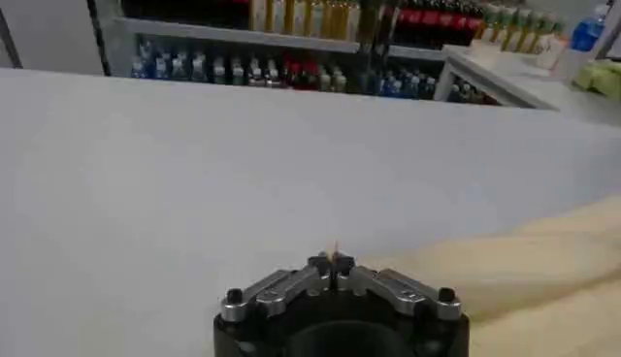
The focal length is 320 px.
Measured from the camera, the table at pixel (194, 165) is 358 mm away.
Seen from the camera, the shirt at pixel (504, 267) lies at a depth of 297 mm.
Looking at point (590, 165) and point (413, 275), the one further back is point (590, 165).
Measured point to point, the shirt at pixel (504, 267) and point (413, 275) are 95 mm apart.
